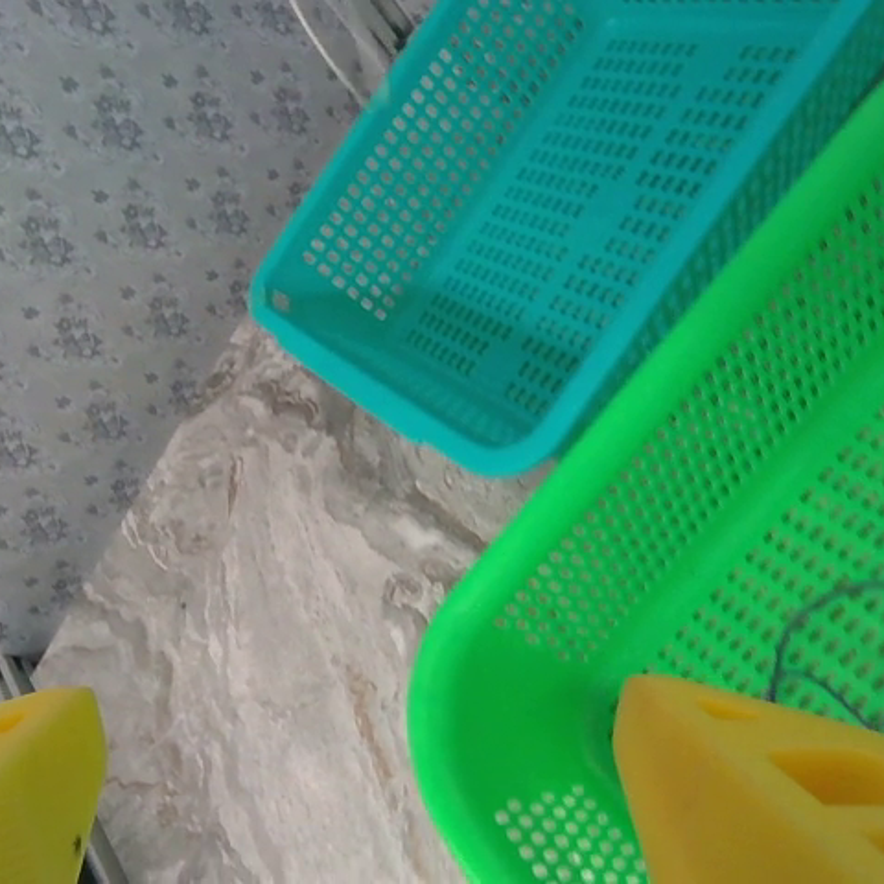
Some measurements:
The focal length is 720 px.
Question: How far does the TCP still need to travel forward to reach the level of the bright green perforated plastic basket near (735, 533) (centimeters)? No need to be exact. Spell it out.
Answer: twenty-one centimetres

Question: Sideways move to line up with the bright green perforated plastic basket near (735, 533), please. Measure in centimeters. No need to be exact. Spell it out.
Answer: right by seventeen centimetres

